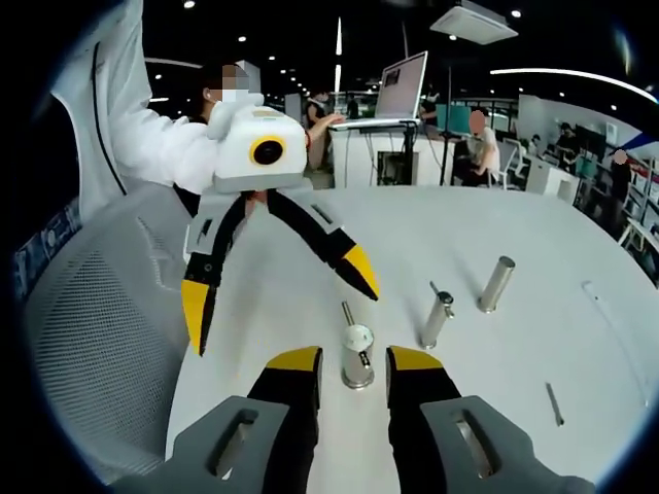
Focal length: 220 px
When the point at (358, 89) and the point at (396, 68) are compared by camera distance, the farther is the point at (358, 89).
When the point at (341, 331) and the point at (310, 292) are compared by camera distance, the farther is the point at (310, 292).
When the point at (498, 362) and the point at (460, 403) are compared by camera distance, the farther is the point at (498, 362).
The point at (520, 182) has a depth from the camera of 2.38 m.
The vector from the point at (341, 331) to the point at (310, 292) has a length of 0.06 m.
